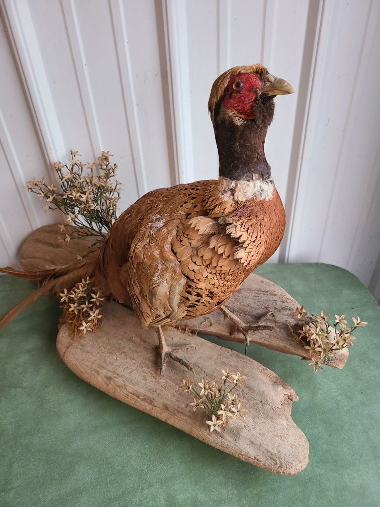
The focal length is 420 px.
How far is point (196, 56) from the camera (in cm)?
58.9
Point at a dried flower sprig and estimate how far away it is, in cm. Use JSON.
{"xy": [83, 196], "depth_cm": 62.1}
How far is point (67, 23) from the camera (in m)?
0.569
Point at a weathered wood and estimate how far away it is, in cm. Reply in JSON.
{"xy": [209, 324], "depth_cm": 59.1}
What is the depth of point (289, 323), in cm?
56.6
